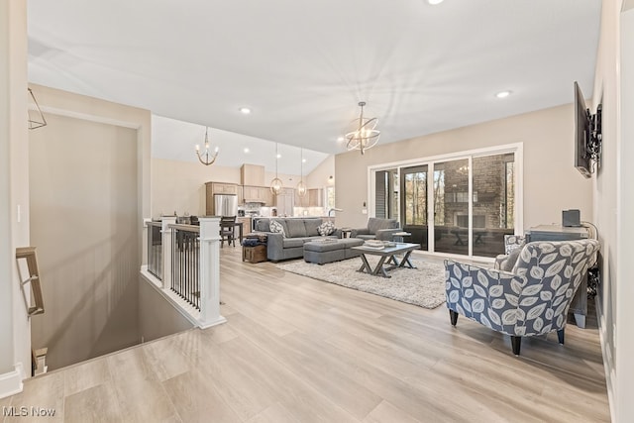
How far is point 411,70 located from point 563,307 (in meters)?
2.92

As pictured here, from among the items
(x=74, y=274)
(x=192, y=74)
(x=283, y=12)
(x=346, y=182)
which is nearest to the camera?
(x=283, y=12)

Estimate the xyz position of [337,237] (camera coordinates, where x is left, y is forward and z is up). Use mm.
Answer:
(-506, 6793, -641)

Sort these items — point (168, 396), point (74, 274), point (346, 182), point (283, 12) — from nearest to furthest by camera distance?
point (168, 396), point (283, 12), point (74, 274), point (346, 182)

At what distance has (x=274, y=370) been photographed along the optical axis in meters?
1.93

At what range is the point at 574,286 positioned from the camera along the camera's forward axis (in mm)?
2098

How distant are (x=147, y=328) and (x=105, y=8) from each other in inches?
170

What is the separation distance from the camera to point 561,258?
6.40 ft

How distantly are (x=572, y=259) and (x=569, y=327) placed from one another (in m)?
1.12

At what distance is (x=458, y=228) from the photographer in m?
5.98

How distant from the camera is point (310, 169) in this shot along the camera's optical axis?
1293 centimetres

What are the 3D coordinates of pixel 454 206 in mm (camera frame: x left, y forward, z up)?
(-3034, 6031, 110)

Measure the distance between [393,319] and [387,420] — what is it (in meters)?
1.37

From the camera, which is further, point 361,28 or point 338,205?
point 338,205

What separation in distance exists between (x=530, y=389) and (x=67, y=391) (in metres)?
2.88

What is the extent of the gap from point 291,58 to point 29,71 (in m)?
3.33

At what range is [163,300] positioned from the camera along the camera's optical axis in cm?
361

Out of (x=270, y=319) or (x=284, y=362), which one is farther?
(x=270, y=319)

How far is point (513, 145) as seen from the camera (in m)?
5.08

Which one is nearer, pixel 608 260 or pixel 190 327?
pixel 608 260

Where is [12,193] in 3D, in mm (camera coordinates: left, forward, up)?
(2033, 1820, 119)

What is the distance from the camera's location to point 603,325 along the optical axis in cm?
217

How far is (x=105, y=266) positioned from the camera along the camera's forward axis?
458 centimetres
